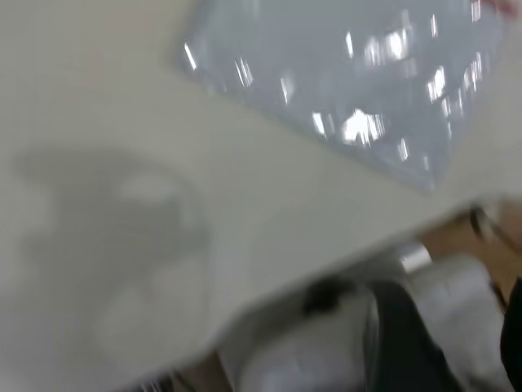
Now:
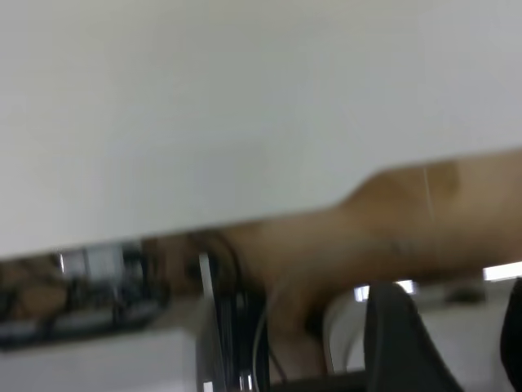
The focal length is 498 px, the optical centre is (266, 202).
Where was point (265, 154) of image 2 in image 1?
[137, 335]
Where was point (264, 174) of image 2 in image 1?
[141, 351]
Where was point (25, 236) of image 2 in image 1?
out of view
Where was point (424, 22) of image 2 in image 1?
[245, 188]
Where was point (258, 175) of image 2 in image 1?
[136, 354]
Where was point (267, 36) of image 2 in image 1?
[113, 235]
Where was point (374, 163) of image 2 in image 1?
[232, 311]
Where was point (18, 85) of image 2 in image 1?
out of view
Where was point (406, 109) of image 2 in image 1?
[247, 261]
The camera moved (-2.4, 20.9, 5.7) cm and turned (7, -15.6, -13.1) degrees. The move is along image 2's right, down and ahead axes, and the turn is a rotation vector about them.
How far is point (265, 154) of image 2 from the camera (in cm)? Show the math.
In image 1: (137, 335)
Lens distortion: small
Corrected for the turn = (137, 335) rotated by (-7, 15.6, 13.1) degrees = (239, 378)
Parallax in y = 378 − 154 = 224 px
Pixels from centre = 378 − 202 = 176 px
Depth = (focal length × move down − pixels from centre × move ahead) / parallax = (498 × 20.9 − 176 × 5.7) / 224 = (10408.2 − 1003.2) / 224 = 9405 / 224 = 42.0 cm
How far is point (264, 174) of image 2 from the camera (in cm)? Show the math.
In image 1: (141, 351)
Lens distortion: small
Corrected for the turn = (141, 351) rotated by (-7, 15.6, 13.1) degrees = (239, 395)
Parallax in y = 395 − 174 = 221 px
Pixels from centre = 395 − 202 = 193 px
Depth = (focal length × move down − pixels from centre × move ahead) / parallax = (498 × 20.9 − 193 × 5.7) / 221 = (10408.2 − 1100.1) / 221 = 9308.1 / 221 = 42.1 cm
